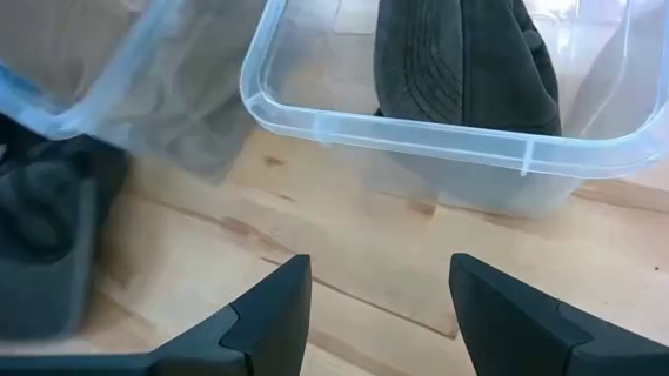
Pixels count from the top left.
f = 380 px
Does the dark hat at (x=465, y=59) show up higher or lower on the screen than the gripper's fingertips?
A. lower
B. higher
B. higher
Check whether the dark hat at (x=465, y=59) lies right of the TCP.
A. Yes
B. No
A. Yes
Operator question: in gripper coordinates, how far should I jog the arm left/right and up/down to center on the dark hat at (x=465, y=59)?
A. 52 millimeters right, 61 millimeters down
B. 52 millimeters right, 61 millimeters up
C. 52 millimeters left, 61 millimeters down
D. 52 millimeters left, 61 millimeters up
B. 52 millimeters right, 61 millimeters up
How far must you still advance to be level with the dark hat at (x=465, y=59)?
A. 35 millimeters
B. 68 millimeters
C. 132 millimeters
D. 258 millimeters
C. 132 millimeters
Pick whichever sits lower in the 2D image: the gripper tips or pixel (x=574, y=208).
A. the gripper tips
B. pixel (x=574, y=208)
A. the gripper tips
